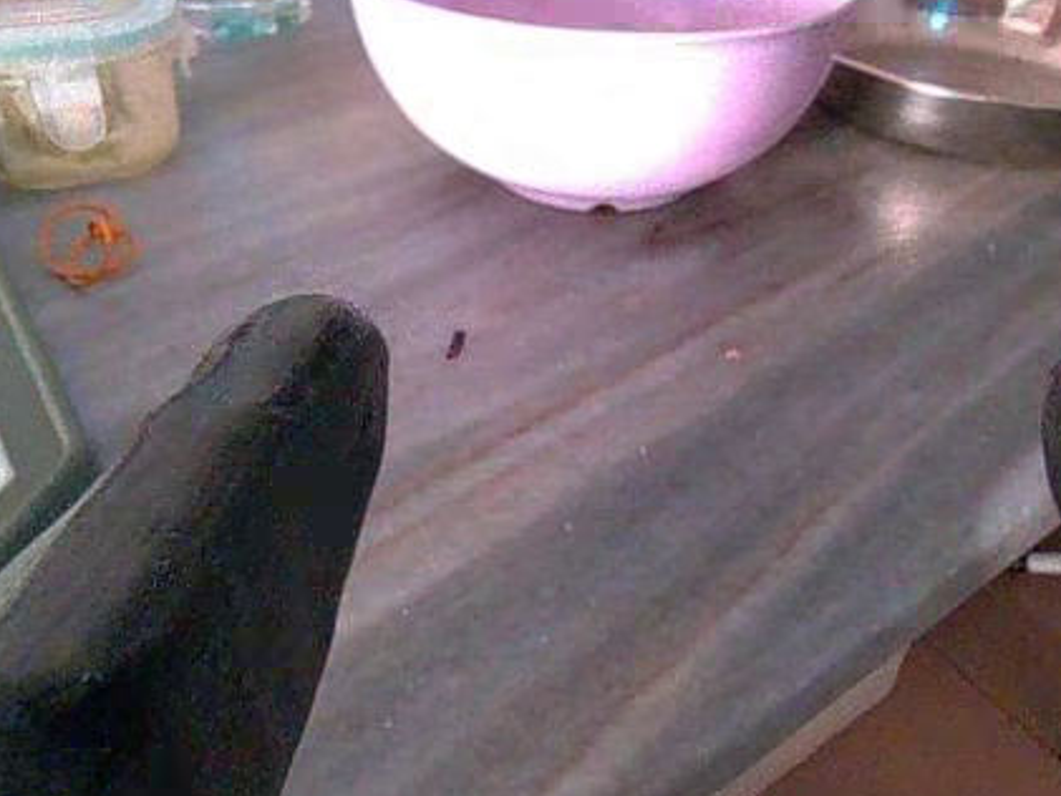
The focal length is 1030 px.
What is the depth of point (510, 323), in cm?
25.2
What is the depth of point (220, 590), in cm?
6.4
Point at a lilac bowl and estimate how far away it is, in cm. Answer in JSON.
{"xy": [588, 84], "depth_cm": 23.4}
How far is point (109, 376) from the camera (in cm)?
22.5
